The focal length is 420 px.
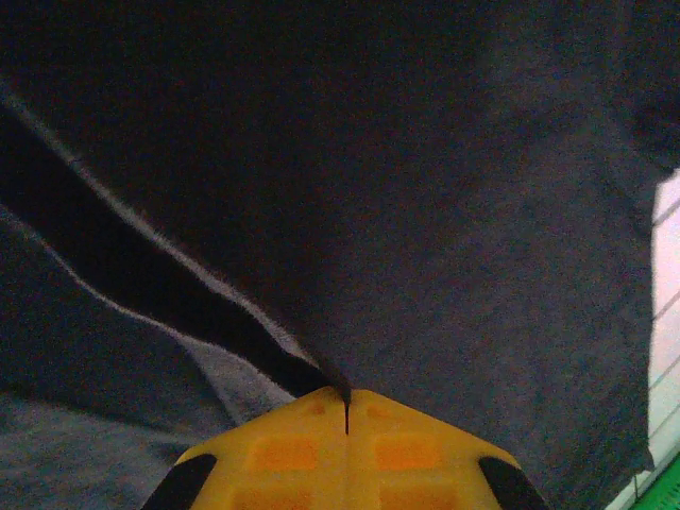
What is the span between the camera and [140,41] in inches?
3.91

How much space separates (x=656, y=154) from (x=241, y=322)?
24.0 cm

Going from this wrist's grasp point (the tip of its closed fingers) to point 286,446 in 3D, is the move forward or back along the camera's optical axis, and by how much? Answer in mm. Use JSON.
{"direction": "back", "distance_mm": 22}

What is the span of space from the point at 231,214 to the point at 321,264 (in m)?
0.04

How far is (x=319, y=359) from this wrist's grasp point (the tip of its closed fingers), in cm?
6.6

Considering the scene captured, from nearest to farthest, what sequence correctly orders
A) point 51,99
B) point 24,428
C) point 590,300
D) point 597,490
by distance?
1. point 51,99
2. point 24,428
3. point 590,300
4. point 597,490

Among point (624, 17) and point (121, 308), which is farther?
point (624, 17)

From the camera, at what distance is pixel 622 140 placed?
0.698 feet

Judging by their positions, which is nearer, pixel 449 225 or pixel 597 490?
pixel 449 225

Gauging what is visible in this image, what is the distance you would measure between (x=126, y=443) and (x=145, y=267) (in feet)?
0.20

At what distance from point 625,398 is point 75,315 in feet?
1.34

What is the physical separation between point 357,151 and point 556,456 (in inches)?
12.18

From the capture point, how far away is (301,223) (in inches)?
5.30

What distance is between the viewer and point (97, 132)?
9.9 cm

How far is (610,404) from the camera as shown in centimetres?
34.1

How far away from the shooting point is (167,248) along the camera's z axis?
0.381ft

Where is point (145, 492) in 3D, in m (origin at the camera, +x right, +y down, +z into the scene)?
(-0.066, 0.080, 0.142)

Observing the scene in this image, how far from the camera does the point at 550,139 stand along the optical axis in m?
0.18

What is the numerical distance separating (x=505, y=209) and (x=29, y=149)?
0.558ft

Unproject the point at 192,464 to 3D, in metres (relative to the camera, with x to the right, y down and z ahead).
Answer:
(-0.021, 0.030, 0.061)

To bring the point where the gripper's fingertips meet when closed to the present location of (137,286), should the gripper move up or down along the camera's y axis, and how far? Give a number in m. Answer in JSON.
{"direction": "up", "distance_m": 0.026}

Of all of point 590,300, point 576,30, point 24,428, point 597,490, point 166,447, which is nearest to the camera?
point 24,428

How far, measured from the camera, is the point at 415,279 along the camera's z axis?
17.0 cm

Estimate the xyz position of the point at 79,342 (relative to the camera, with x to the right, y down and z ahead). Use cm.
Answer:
(-7.1, 2.3, 11.4)

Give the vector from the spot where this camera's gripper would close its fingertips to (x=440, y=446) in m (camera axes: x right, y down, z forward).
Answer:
(0.015, -0.004, -0.026)

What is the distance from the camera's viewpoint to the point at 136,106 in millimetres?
101

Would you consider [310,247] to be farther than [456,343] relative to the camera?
No
